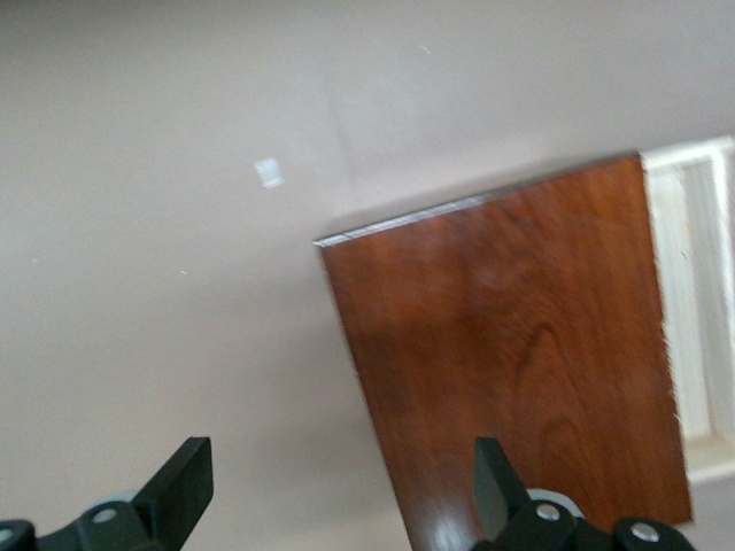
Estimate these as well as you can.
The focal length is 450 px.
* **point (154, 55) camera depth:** 19.8 in
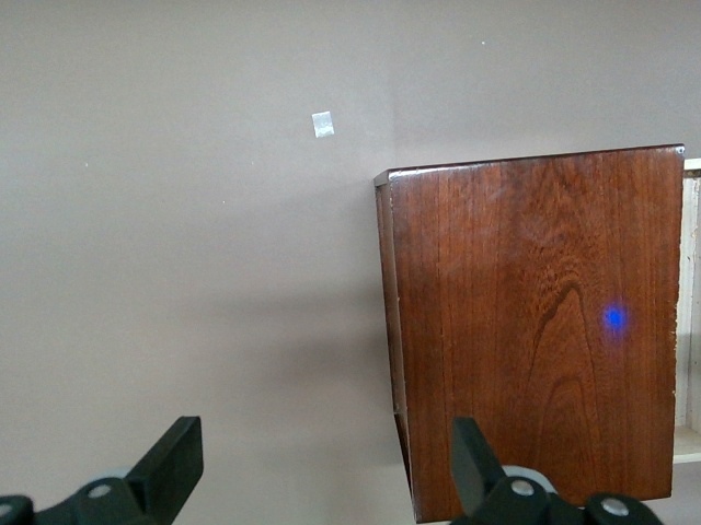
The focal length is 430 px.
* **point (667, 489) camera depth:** 16.3 in
